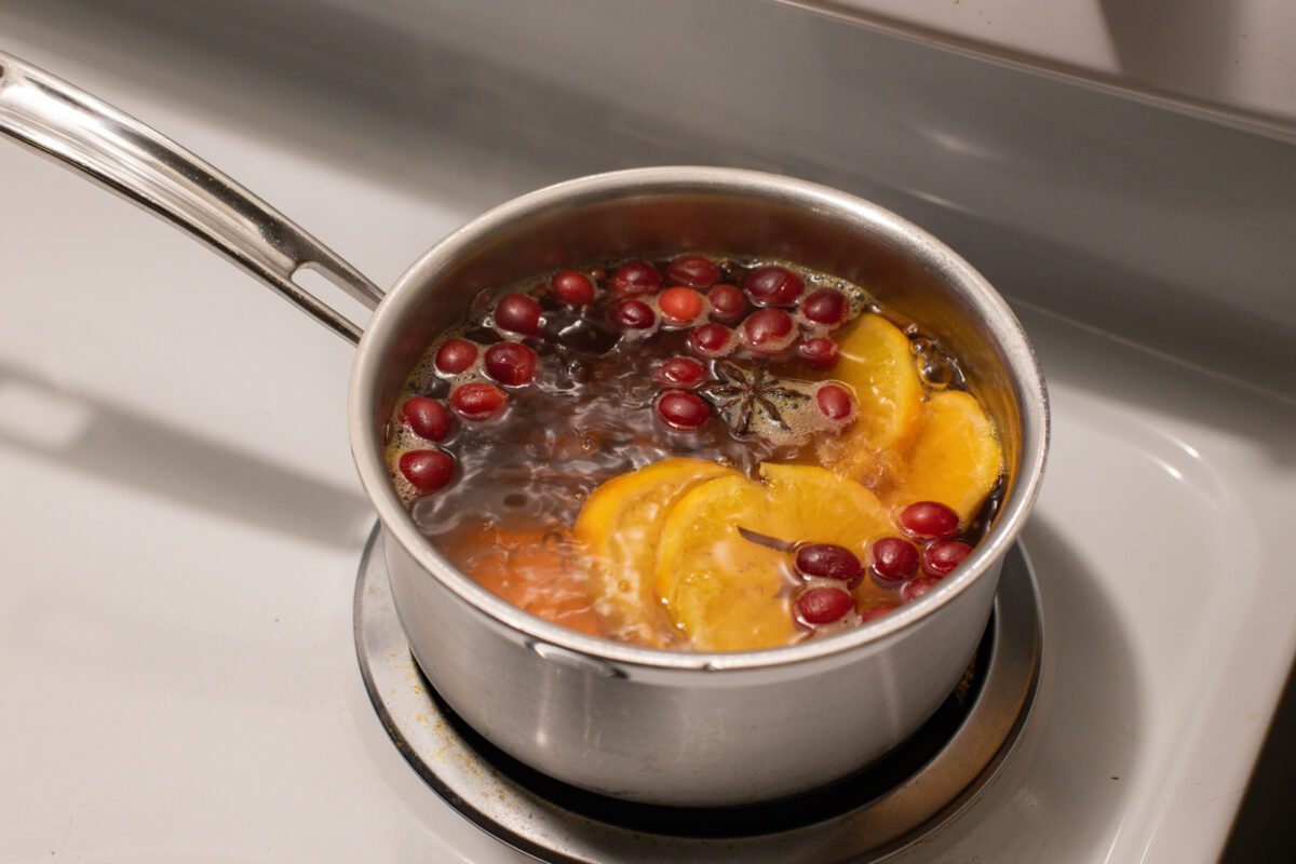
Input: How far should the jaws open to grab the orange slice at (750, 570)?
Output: That'd be about 59 mm.
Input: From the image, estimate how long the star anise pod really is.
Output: My estimate is 29 mm.
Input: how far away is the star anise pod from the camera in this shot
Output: The camera is 560 mm from the star anise pod.
